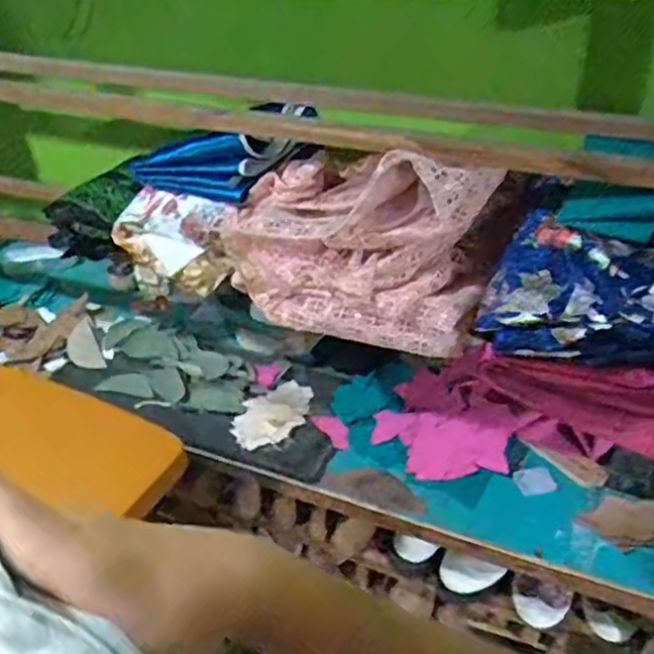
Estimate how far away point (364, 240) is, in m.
0.812
